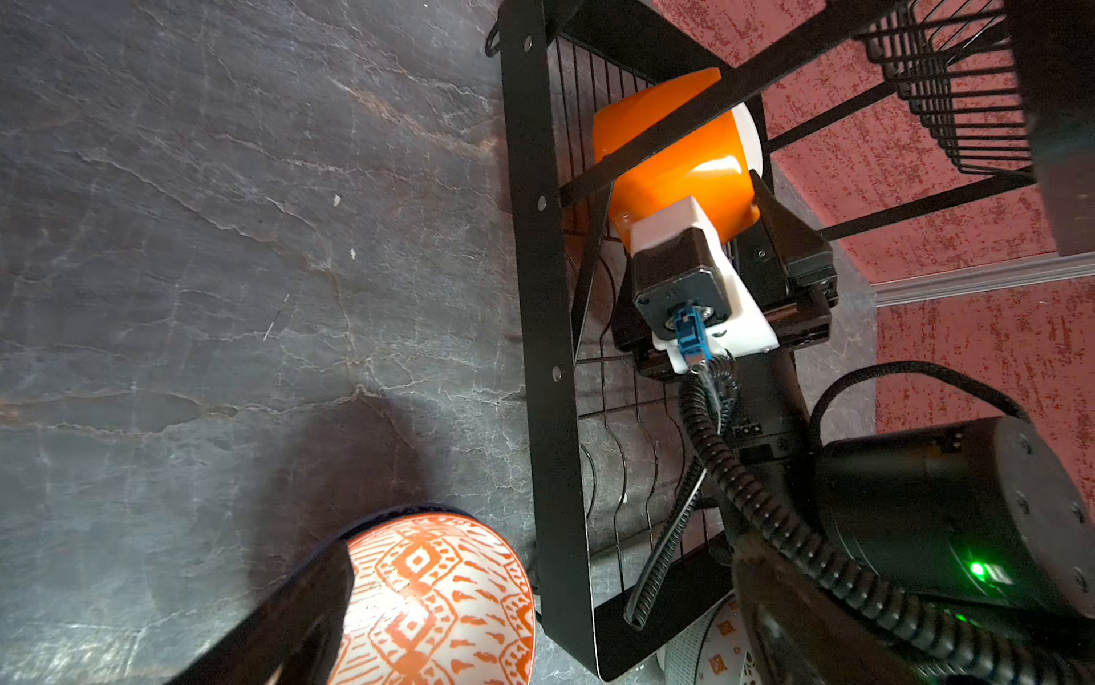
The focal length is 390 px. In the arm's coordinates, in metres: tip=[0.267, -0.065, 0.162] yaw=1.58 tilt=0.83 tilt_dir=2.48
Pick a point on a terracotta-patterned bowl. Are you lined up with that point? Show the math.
Terracotta-patterned bowl: at (439, 624)
Going straight down, the gripper lands at: (384, 472)
Gap right in the picture: about 0.024 m
Gap up in the picture: about -0.069 m
Picture right, in the arm's axes = (cos(yaw), sin(yaw)) = (cos(1.58), sin(1.58)) = (-0.009, 1.000)
Picture up, in the arm's axes = (-sin(yaw), cos(yaw)) = (-1.000, -0.009)
Move = gap right * picture right + gap up * picture up = 0.024 * (-0.009, 1.000) + (-0.069) * (-1.000, -0.009) = (0.069, 0.025) m
New position = tip + move = (0.267, -0.065) + (0.069, 0.025) = (0.336, -0.040) m
Length of the move = sqrt(0.069^2 + 0.025^2) = 0.073 m
Lined up (within 0.02 m)? 0.073 >= 0.02, so no
